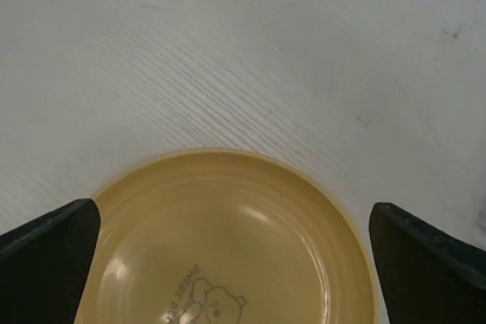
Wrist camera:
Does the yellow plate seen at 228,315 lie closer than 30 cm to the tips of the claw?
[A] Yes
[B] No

[A]

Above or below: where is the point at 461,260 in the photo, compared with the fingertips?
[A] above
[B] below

[B]

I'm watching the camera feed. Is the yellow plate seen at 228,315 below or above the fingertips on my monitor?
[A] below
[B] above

[A]

